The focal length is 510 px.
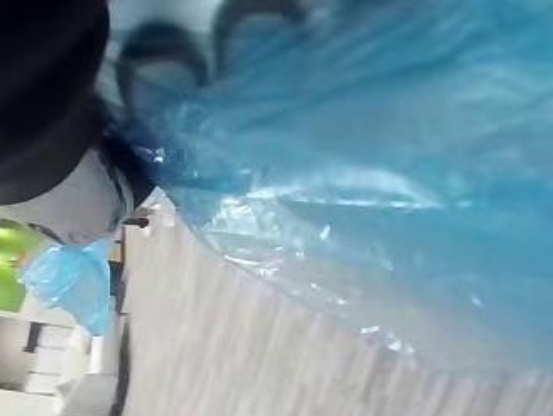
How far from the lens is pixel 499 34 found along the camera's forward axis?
16.8 centimetres

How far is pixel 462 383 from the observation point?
42.15 inches

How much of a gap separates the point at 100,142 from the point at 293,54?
78 millimetres

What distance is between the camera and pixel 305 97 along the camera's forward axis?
17.0 centimetres

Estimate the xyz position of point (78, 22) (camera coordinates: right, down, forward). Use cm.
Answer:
(-5.1, -4.9, 12.6)

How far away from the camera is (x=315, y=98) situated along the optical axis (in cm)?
17.0

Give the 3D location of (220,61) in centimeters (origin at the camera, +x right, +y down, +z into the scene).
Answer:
(-1.9, -5.0, 17.4)

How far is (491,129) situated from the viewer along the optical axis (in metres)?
0.168

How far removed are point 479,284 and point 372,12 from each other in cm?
9.3

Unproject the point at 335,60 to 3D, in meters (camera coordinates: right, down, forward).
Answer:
(0.018, -0.047, 0.169)

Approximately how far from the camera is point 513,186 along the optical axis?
0.168 metres

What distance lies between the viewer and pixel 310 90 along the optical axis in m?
0.170

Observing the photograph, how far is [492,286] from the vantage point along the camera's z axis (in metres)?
0.182

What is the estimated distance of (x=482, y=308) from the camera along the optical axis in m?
0.190
